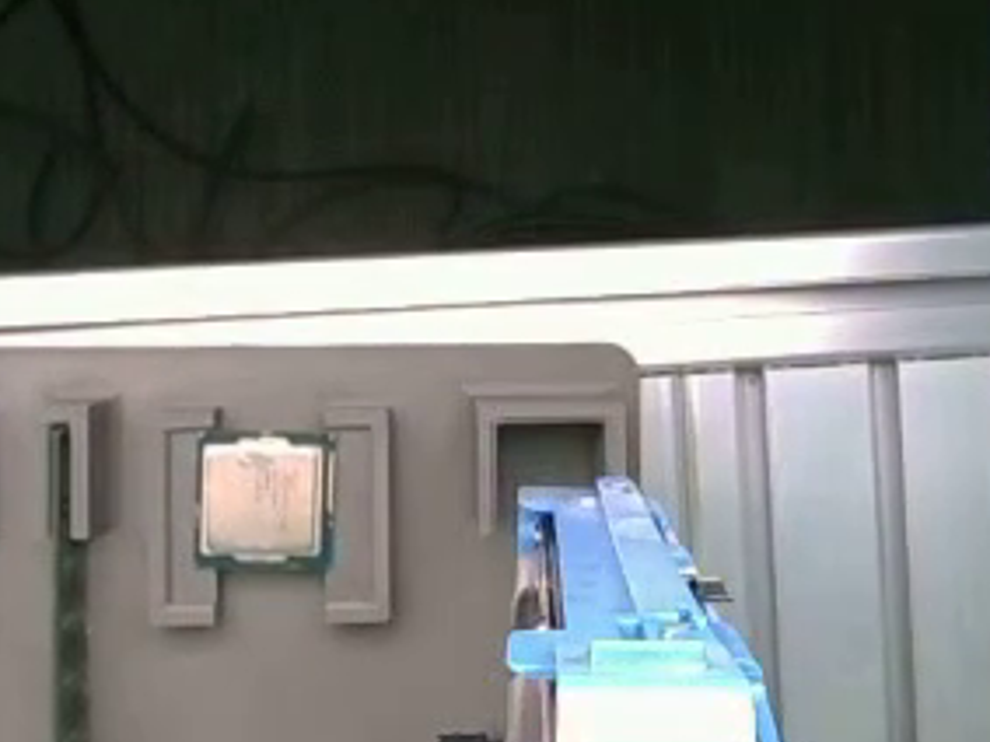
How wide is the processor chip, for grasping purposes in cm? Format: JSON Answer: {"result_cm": 3}
